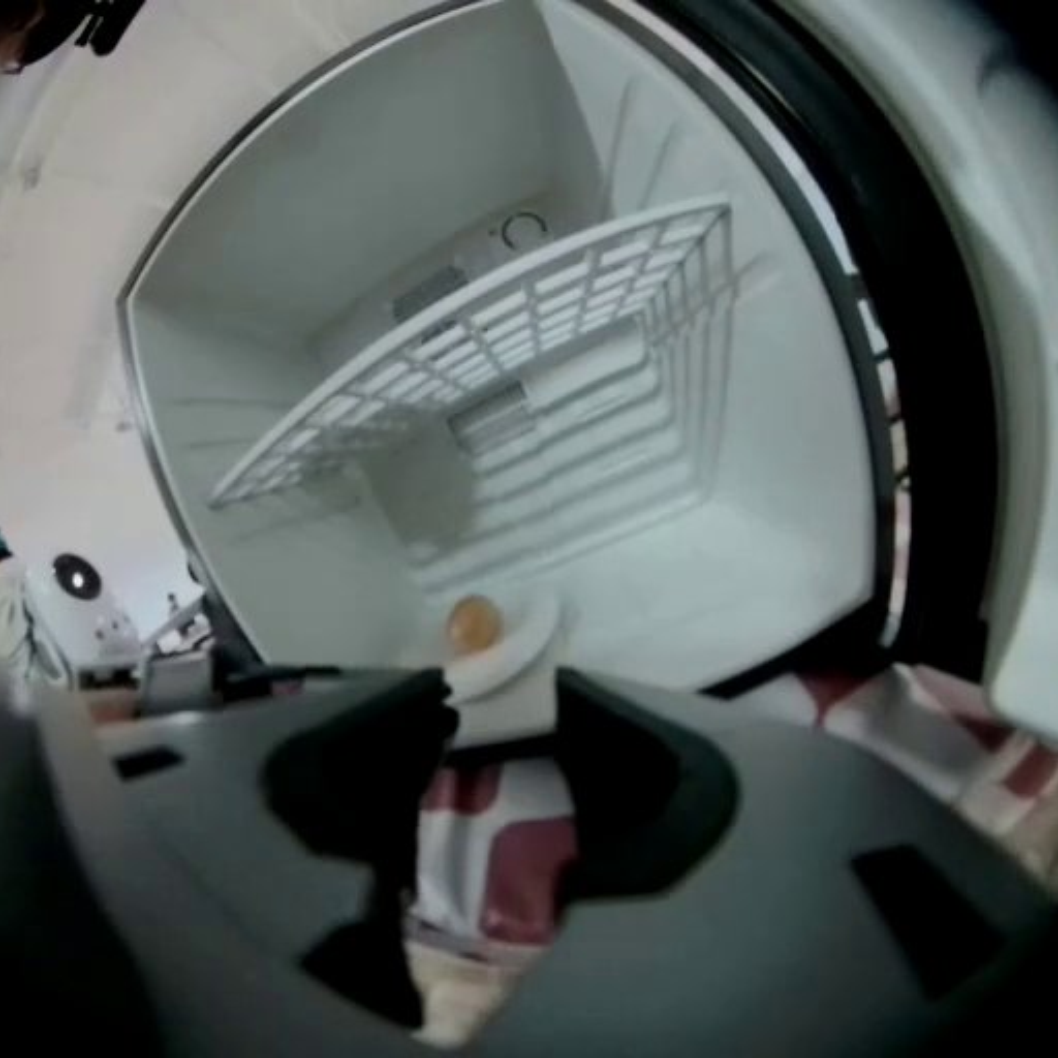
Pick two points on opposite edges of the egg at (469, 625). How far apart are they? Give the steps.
True size ≈ 4.5 cm
Edge pixels: (447, 635), (499, 613)
Apparent size = √((499 - 447)² + (635 - 613)²) = 56 px
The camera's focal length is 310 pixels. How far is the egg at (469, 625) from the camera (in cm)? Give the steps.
Depth = focal length · true size / apparent size = 310 · 4.5 / 56 = 24.9 cm
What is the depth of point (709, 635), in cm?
15.0
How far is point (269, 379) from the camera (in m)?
0.25
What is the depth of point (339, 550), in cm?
28.1
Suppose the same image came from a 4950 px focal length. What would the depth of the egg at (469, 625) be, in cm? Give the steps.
Depth = focal length · true size / apparent size = 4950 · 4.5 / 56 = 397.8 cm
